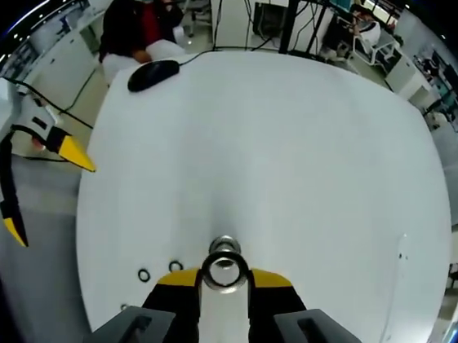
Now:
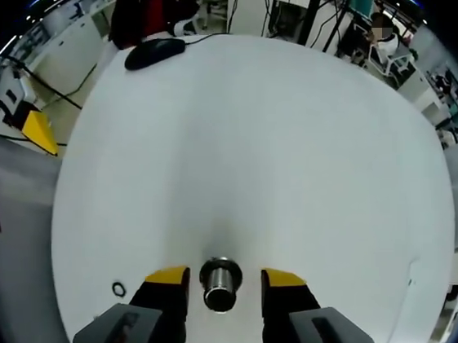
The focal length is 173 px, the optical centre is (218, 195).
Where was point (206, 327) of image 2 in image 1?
[216, 302]
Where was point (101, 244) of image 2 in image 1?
[125, 243]
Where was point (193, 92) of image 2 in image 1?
[191, 111]
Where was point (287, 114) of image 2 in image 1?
[271, 123]
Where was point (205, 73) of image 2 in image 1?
[199, 93]
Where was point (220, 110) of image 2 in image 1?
[214, 126]
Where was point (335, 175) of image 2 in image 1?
[314, 171]
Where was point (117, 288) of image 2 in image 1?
[142, 274]
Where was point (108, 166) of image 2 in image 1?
[127, 178]
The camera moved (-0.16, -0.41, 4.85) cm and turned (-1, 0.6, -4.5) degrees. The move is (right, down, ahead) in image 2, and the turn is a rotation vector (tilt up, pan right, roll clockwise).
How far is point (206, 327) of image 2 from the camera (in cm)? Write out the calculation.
Match in image 1: (216, 302)
Lens distortion: too large to triangulate
Depth: about 13.7 cm
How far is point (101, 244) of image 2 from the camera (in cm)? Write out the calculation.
Match in image 1: (125, 243)
Lens distortion: too large to triangulate
Depth: about 15.6 cm
